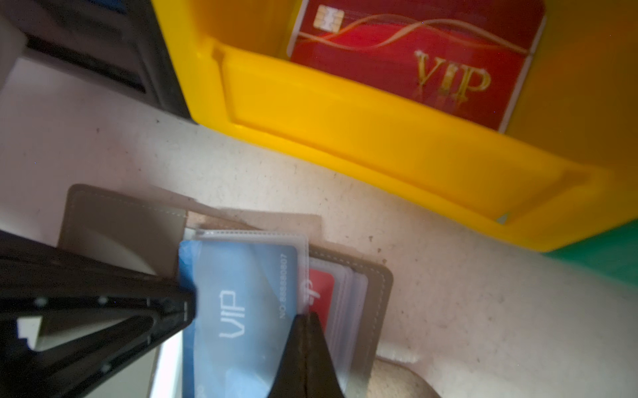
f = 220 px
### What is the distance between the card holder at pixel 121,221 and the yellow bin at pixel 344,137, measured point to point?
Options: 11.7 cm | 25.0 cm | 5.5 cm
11.7 cm

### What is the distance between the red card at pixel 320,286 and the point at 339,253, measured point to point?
1.7 cm

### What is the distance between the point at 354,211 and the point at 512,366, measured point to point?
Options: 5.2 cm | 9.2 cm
9.2 cm

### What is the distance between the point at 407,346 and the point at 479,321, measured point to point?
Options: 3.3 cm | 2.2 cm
3.3 cm

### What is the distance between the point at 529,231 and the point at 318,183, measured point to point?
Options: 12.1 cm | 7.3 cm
7.3 cm

